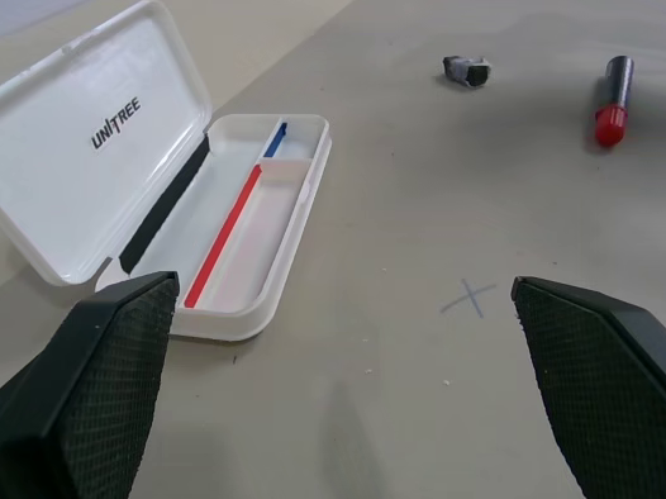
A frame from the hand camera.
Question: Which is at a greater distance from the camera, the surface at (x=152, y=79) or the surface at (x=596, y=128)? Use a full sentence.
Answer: Between the surface at (x=152, y=79) and the surface at (x=596, y=128), the more distant from the lens is the surface at (x=596, y=128).

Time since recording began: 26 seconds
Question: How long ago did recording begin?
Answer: Recording began 26 seconds ago.

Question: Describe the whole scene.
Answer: Two dark, textured gripper fingers reach over a greyish surface with a cross drawn on it. On the left is a white case with UNITREE on its lid and black, red and blue strips inside. Further back on the right are a small dark and silvery object and a dark stick-shaped item with a red end.

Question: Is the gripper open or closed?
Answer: It is open.

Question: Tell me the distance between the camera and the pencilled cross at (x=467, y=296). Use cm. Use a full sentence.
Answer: From the viewpoint of this photo, the pencilled cross at (x=467, y=296) is 23.9 centimetres away.

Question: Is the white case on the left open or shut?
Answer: The white case is open, with its lid tipped back to the left.

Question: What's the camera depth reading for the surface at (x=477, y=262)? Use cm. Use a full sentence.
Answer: The camera is separated from the surface at (x=477, y=262) by 25.7 centimetres.

